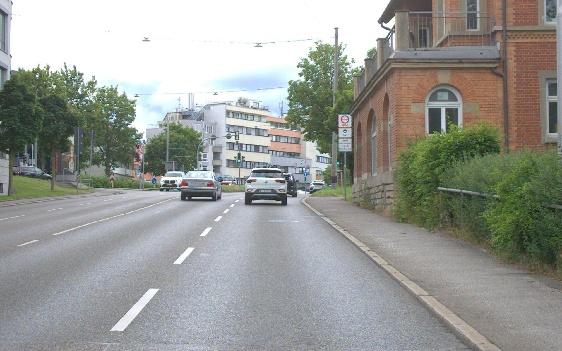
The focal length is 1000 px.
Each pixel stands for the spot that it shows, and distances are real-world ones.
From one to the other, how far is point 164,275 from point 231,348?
5250 millimetres

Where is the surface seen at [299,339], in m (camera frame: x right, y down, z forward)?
(0.18, 1.47, 8.87)

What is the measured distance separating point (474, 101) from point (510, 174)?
12551mm

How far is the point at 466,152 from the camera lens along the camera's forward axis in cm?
2170

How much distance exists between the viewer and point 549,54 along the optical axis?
1129 inches

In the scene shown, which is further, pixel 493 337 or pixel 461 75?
pixel 461 75

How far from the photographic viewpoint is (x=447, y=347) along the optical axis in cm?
866

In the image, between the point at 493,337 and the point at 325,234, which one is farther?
the point at 325,234

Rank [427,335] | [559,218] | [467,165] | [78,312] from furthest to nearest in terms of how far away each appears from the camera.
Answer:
[467,165] → [559,218] → [78,312] → [427,335]

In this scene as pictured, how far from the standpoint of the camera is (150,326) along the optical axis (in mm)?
9294

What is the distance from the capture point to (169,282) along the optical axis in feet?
41.7

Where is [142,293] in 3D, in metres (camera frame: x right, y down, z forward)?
(-1.59, 1.40, 11.60)

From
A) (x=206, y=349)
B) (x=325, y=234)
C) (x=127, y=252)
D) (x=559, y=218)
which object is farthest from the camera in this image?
(x=325, y=234)

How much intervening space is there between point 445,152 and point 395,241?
3.74 meters

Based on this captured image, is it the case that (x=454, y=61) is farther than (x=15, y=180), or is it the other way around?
(x=15, y=180)

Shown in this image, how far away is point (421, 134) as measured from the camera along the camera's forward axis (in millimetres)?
28459

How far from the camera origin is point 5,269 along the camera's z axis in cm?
1401

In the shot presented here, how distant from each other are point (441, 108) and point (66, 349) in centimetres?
2176

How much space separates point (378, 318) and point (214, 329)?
1823mm

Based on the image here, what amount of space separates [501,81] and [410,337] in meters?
20.5

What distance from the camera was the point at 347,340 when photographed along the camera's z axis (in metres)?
8.89

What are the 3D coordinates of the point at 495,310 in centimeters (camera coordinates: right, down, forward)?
(224, 143, 1038)

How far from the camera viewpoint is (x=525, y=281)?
1301 cm
